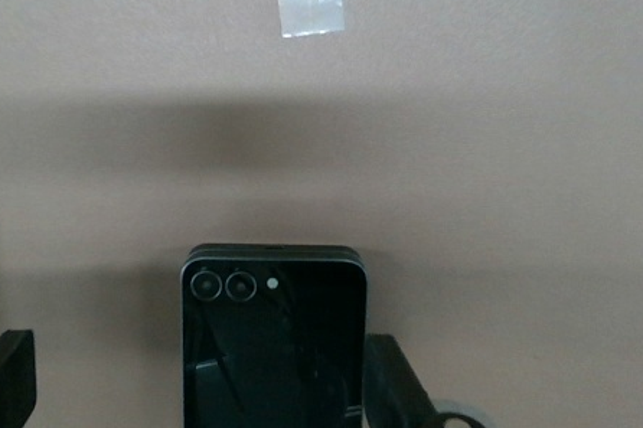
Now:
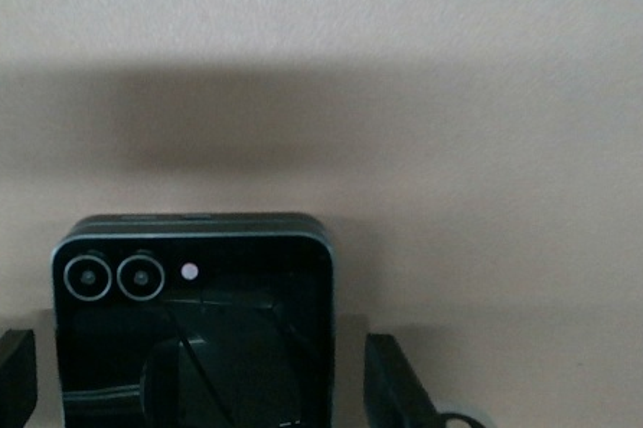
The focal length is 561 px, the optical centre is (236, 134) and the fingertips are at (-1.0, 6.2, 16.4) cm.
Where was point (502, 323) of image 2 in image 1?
[489, 304]
